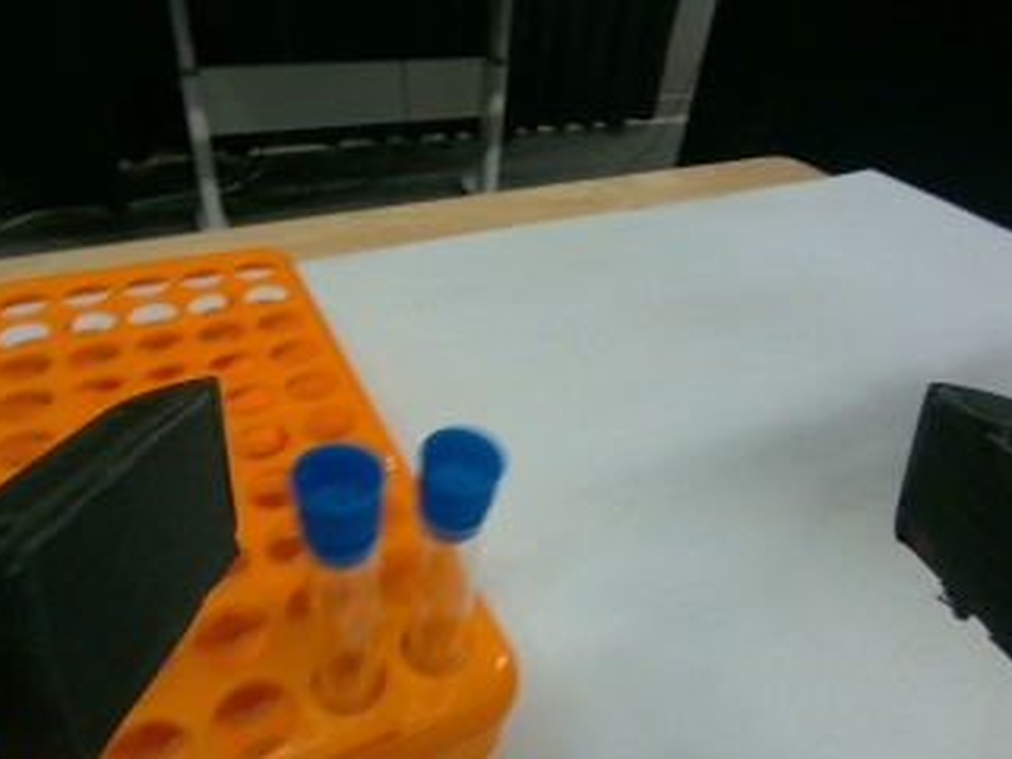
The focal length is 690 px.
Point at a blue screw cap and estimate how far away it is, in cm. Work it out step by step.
Location: (339, 469)
Opposite edges: (330, 444), (357, 564)
Size in the image = sqrt((357 - 330)**2 + (564 - 444)**2) = 123 px
Real size ~ 2.2 cm
Depth = focal length * real size / size in the image = 690 * 2.2 / 123 = 12.3 cm
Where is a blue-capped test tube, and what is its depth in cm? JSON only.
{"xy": [460, 453], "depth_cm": 13.2}
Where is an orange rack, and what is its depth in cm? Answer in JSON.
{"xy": [93, 336], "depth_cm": 26.0}
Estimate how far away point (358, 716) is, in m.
0.16
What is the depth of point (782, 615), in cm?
24.7
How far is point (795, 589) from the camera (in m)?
0.26
